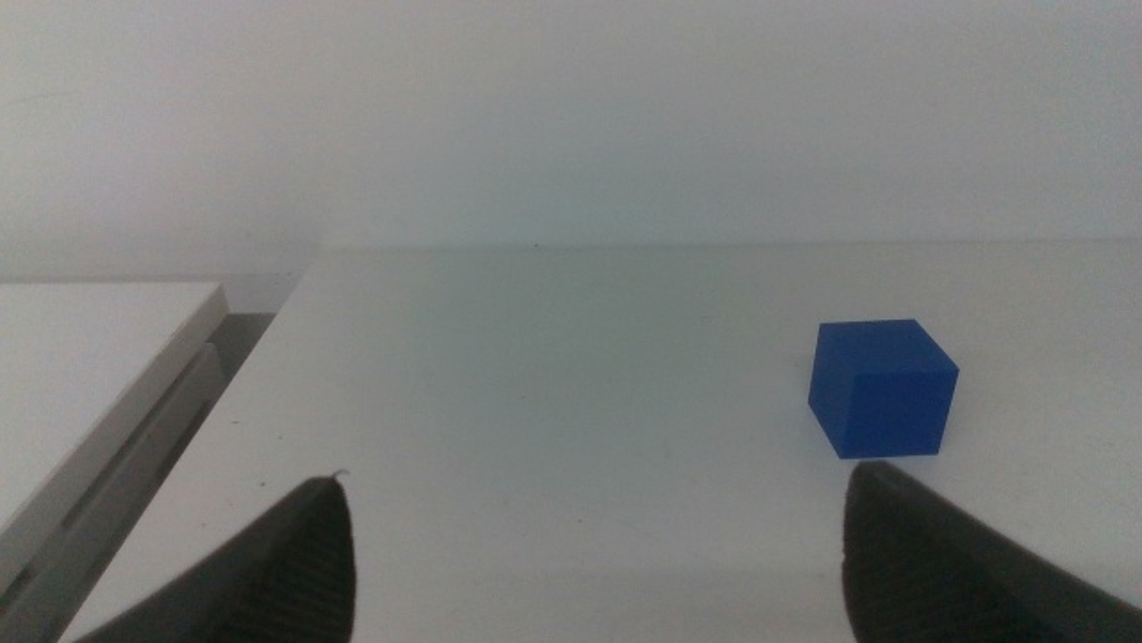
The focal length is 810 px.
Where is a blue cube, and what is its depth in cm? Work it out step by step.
Pixel: (884, 388)
Endpoints: (810, 389), (953, 389)
Apparent span = 953 - 810 = 143 px
Real span ~ 6.9 cm
Distance from the camera = focal length * real span / apparent span = 810 * 6.9 / 143 = 39.1 cm
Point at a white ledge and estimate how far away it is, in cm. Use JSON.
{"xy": [90, 377], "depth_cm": 47.7}
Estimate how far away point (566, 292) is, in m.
0.566
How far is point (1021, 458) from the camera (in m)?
0.402
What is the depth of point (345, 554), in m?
0.116
